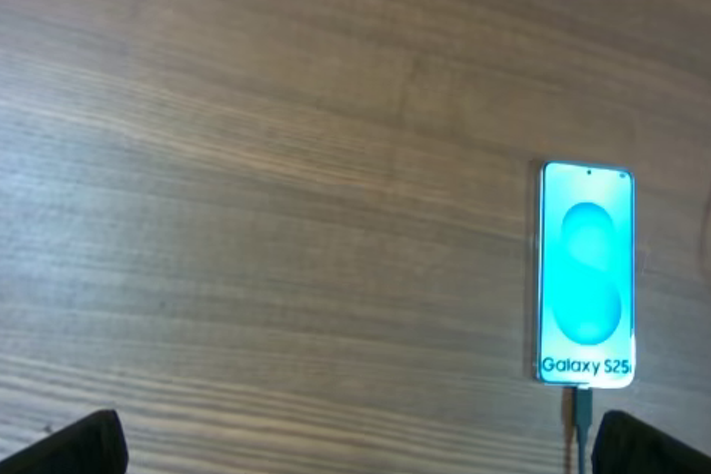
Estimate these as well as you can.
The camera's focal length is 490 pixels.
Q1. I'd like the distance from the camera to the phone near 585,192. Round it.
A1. 33cm

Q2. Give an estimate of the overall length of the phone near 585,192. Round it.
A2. 15cm

